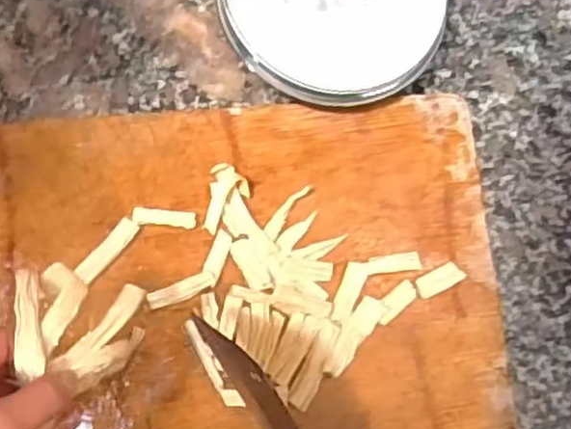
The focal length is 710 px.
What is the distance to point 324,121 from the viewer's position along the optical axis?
57.5 centimetres

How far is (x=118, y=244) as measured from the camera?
511 millimetres

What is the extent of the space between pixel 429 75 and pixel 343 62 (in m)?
0.10

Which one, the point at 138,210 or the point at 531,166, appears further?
the point at 531,166

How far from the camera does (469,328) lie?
1.859ft

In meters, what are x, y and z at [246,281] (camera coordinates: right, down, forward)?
(-0.030, 0.052, 0.533)

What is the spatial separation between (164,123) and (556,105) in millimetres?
333

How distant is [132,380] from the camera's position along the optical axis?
0.50m

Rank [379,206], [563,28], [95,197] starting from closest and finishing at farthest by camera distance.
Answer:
[95,197], [379,206], [563,28]

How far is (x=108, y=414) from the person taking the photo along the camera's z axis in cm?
49.2

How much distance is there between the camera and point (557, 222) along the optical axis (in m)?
0.62

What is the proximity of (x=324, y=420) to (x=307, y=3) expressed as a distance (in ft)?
1.06

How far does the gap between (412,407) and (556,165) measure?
24.2 centimetres

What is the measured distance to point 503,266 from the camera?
599 millimetres

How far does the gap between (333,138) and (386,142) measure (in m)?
0.04

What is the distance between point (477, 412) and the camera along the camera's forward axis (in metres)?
0.55

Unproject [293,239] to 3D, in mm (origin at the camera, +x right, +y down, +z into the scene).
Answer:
(5, 20, 543)

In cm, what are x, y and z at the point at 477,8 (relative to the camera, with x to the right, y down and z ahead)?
(15.9, -17.2, 64.5)

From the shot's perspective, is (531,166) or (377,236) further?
(531,166)

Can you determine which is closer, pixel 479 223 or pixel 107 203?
pixel 107 203

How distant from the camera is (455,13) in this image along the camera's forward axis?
63.9 cm

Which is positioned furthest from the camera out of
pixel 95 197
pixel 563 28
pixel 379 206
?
pixel 563 28

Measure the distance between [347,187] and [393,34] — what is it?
0.12m
